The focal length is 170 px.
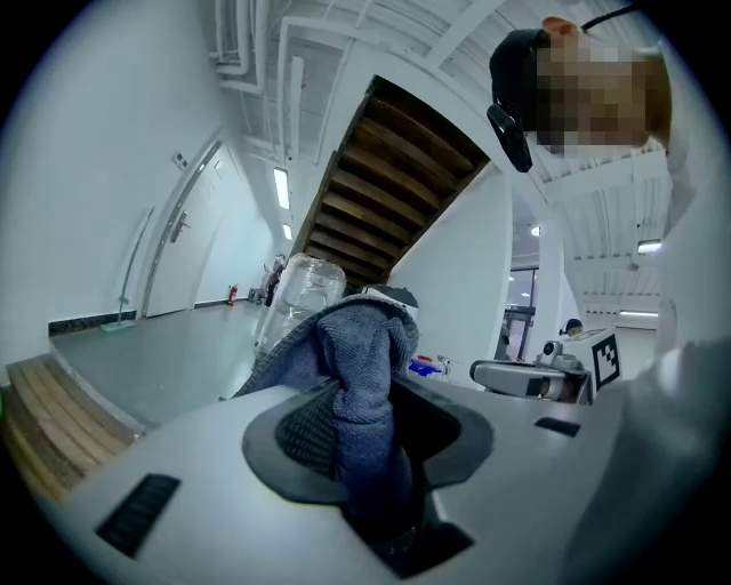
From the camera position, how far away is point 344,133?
4.392ft

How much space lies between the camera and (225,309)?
2664 millimetres

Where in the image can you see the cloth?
[353, 377]

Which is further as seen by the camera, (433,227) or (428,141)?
(433,227)

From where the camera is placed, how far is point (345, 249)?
226.2cm

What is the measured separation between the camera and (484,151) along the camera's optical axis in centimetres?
104.4

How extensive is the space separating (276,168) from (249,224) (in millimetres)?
1490

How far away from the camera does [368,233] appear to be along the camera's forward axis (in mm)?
2118

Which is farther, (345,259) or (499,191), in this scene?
(345,259)

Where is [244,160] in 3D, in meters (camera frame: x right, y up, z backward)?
(-1.729, 1.905, -1.814)

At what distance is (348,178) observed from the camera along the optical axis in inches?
61.34

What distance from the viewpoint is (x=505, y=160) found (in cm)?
102.2

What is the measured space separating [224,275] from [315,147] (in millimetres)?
2587

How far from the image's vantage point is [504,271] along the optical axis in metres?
1.05

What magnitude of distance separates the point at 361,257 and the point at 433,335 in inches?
54.79

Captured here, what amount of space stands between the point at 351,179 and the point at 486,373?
1896mm

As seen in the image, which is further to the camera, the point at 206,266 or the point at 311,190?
the point at 311,190

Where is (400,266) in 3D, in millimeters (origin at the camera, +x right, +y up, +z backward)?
(516, 383, -2497)
